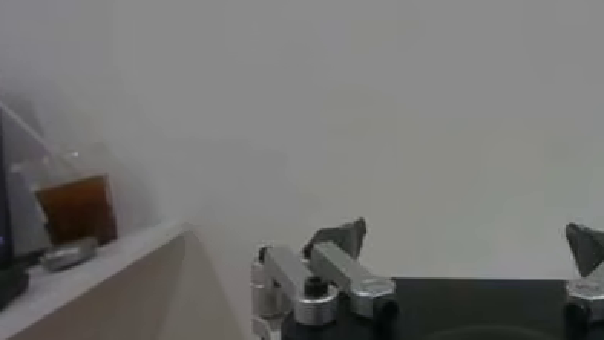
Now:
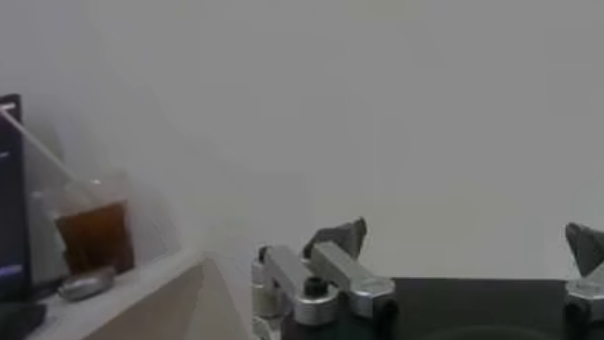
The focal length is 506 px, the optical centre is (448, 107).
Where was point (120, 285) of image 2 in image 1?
[102, 255]
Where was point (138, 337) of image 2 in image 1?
[122, 308]
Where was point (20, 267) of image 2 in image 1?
[1, 239]
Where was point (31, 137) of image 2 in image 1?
[8, 111]
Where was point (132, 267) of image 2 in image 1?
[114, 238]
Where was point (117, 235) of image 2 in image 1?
[98, 207]
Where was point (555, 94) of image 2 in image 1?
[531, 67]
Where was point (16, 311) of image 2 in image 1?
out of view
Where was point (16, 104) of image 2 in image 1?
out of view
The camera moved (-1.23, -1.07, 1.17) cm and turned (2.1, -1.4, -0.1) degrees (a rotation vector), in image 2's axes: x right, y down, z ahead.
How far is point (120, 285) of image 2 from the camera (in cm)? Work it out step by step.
Same point in image 1: (102, 255)
Lens distortion: small
Corrected for the turn = (102, 255) rotated by (-2.1, 1.4, 0.1) degrees = (116, 272)
Parallax in y = 272 - 285 = -13 px
Pixels from centre = 272 - 107 = 165 px
Depth = (focal length * move down - pixels from centre * move ahead) / parallax = (506 * (-1.07) - 165 * 1.17) / (-13) = (-541.42 - 193.05) / (-13) = -734.47 / (-13) = 56.5 cm
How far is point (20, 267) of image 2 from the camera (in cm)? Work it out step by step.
Same point in image 1: (1, 239)
Lens distortion: too large to triangulate
Estimated depth: about 60.3 cm
